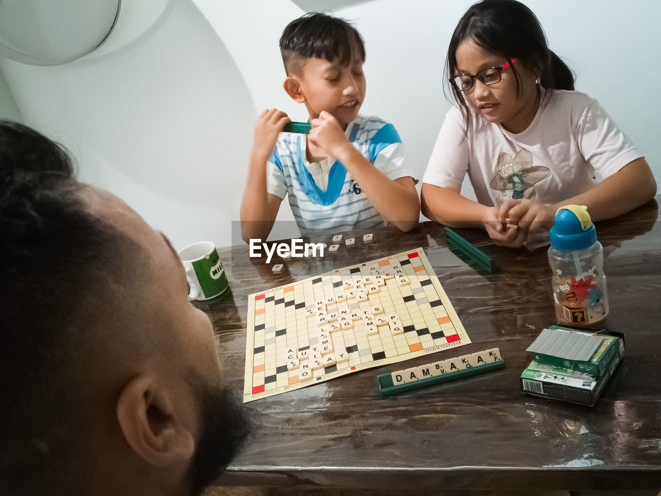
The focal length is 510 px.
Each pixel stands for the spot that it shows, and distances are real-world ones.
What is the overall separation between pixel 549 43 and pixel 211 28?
0.81 metres

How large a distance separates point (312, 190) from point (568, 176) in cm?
64

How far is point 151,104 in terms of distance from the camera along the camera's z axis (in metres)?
1.39

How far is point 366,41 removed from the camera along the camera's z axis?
1235 mm

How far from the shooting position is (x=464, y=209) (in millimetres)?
1170

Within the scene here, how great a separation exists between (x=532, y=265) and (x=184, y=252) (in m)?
0.73

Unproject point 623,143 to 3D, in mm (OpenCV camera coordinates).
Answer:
(638, -229, 1116)

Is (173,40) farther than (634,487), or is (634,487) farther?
(173,40)

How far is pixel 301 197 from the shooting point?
1.40 metres

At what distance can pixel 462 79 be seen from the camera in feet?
3.97

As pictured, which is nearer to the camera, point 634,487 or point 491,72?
point 634,487

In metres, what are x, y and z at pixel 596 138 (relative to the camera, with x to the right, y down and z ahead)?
(0.60, -0.25, 1.16)

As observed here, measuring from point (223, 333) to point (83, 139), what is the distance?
0.85 metres

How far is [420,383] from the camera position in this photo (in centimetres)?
71

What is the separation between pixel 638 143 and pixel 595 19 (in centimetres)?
31

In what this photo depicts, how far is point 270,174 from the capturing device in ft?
4.54

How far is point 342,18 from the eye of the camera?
123 centimetres

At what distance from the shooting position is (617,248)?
2.99 ft

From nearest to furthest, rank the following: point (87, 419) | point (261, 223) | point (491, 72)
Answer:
1. point (87, 419)
2. point (491, 72)
3. point (261, 223)

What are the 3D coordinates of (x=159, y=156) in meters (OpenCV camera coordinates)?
(-0.48, -0.26, 1.44)

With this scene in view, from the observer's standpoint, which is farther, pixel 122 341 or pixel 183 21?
pixel 183 21

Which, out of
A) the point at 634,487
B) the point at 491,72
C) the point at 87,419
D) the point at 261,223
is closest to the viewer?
the point at 87,419

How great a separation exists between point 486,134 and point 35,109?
1.26 metres
